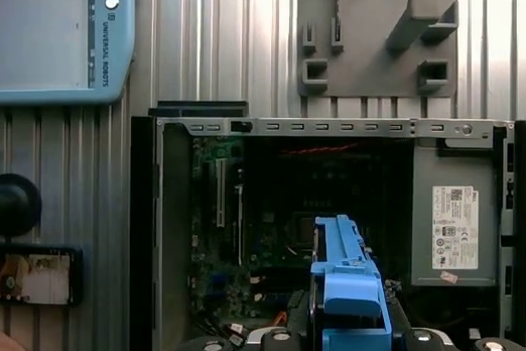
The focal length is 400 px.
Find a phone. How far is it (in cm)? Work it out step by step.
Pixel: (35, 274)
Edges: (39, 245), (39, 304)
Span in the image = 304 − 245 = 59 px
Actual span ≈ 7.7 cm
Distance = focal length × actual span ÷ span in the image = 400 × 7.7 ÷ 59 = 52.2 cm
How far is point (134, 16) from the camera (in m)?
0.49
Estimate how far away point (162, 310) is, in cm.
36.5
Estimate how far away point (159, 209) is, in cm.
35.9
